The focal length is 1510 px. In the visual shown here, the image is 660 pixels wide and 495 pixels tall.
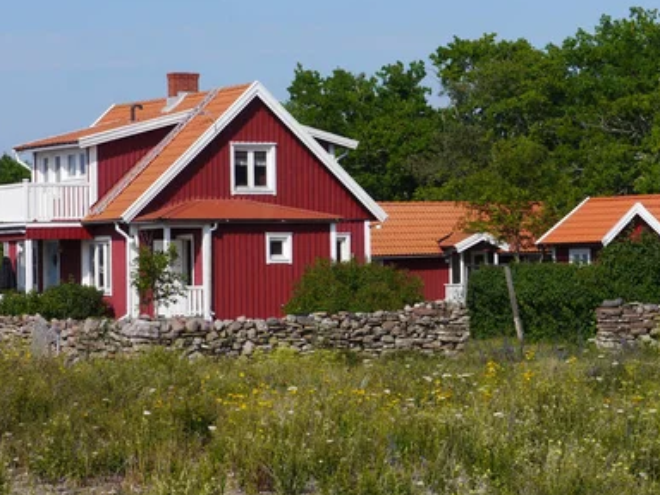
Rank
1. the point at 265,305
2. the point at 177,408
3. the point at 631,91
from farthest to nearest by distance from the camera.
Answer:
1. the point at 631,91
2. the point at 265,305
3. the point at 177,408

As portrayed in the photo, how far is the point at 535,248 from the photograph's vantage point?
166ft

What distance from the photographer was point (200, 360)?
21.9m

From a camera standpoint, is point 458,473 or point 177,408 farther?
point 177,408

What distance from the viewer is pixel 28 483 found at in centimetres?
1183

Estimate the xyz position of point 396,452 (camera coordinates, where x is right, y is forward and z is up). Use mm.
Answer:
(532, 12142, -1651)

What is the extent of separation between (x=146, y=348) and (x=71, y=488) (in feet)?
43.4

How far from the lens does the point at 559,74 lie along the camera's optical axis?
259 ft

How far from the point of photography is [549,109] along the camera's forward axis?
7822cm

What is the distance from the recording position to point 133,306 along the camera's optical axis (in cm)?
3866

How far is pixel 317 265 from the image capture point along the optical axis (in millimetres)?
34881

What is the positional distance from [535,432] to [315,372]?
18.8 feet

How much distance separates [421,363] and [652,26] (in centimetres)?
6181

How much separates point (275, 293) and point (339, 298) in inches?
258

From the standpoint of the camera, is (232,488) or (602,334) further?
(602,334)

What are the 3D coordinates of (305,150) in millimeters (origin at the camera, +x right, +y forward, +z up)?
(-676, 41203, 2639)

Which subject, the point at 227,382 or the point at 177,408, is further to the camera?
the point at 227,382

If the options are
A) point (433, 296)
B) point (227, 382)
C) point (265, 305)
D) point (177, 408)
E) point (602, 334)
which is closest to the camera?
point (177, 408)

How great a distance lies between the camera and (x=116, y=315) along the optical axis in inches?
1576

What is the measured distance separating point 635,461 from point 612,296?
21.6 meters

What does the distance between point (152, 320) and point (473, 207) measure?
25.0 metres

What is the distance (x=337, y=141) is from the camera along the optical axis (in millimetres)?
43234

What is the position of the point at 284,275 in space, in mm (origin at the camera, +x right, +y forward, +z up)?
(-1186, 39543, -740)
